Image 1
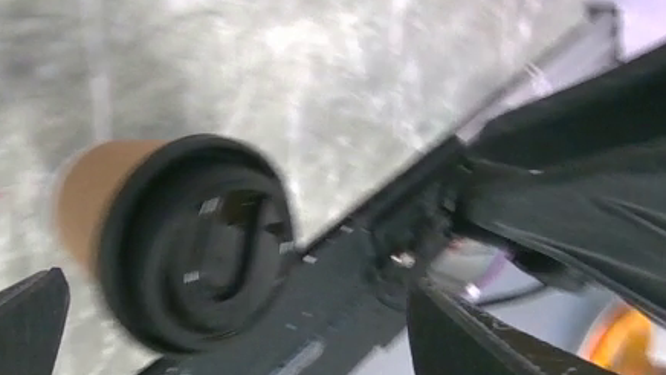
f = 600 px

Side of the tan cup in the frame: left.
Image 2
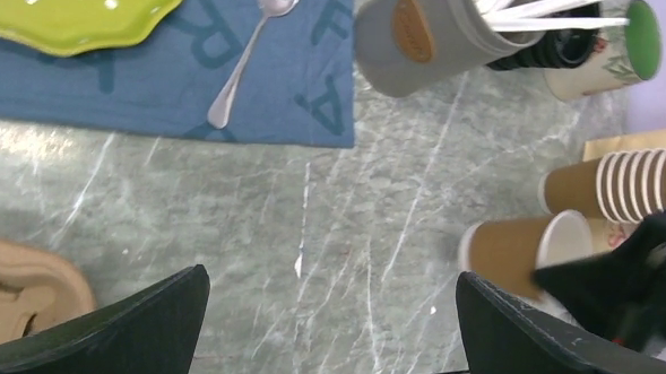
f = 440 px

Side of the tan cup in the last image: right.
